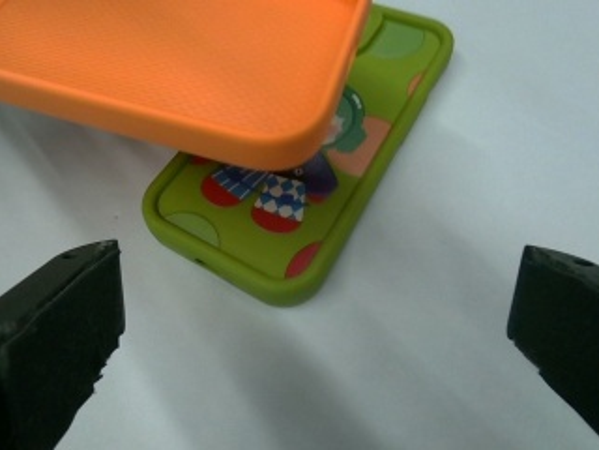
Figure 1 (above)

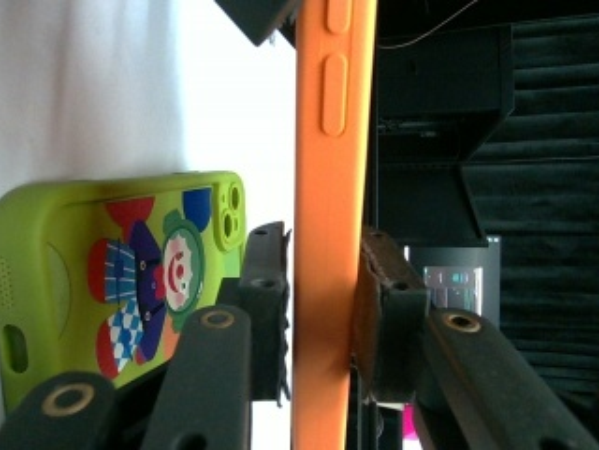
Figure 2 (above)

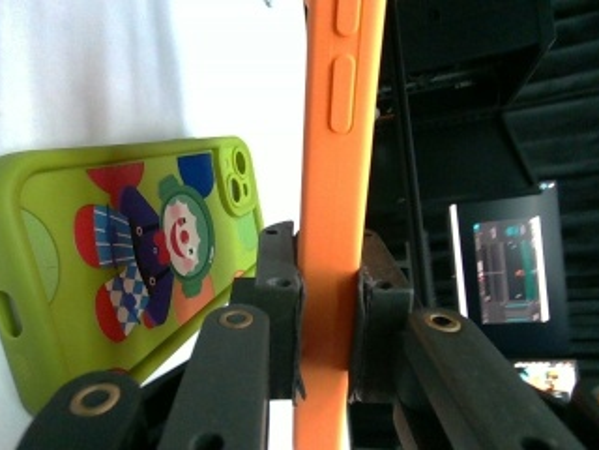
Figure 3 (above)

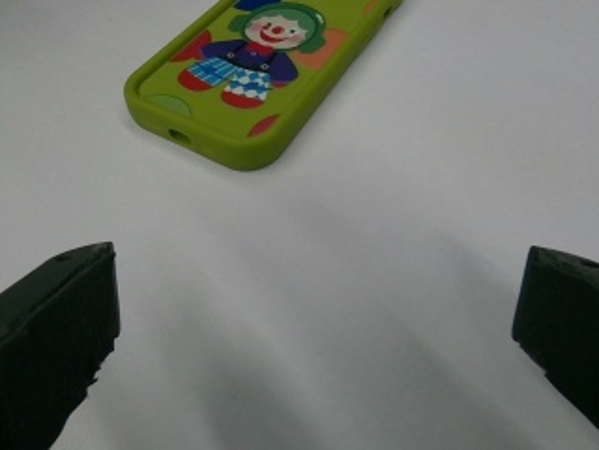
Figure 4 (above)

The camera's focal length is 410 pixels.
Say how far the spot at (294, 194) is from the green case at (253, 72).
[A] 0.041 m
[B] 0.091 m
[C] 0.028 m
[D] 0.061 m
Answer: D
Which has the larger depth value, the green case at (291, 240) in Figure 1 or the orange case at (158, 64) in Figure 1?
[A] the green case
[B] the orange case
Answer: A
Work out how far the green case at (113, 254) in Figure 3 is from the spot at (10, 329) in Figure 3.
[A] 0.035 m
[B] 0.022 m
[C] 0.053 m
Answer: A
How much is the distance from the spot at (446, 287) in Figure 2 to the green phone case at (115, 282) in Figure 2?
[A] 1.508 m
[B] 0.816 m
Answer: A
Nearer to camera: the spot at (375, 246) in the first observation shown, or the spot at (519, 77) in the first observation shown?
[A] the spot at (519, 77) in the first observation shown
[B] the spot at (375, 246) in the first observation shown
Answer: B
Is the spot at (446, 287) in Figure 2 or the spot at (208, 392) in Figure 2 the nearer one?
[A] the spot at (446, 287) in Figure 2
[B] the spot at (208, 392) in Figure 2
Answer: B
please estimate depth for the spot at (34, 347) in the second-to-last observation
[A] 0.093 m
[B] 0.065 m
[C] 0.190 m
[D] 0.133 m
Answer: A
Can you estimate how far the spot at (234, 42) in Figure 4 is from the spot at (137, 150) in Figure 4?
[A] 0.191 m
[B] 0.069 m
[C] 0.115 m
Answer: B
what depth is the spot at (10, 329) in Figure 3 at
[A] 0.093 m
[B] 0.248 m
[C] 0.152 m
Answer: A
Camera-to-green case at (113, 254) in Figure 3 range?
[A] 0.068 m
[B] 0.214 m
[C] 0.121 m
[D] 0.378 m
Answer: C
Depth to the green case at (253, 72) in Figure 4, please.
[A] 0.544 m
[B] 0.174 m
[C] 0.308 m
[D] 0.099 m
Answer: B
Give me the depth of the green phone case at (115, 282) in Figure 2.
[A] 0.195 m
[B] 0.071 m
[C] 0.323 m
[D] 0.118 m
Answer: D
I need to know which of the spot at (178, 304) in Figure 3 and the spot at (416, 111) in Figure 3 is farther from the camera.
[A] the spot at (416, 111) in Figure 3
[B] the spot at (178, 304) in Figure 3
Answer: A
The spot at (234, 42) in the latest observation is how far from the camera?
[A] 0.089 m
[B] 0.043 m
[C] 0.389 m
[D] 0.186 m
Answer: D
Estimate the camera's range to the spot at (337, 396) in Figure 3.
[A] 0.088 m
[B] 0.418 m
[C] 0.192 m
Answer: A
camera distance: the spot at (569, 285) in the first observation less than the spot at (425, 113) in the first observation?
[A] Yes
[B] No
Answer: A
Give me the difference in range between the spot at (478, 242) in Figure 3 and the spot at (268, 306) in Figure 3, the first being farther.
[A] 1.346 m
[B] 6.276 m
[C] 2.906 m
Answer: A
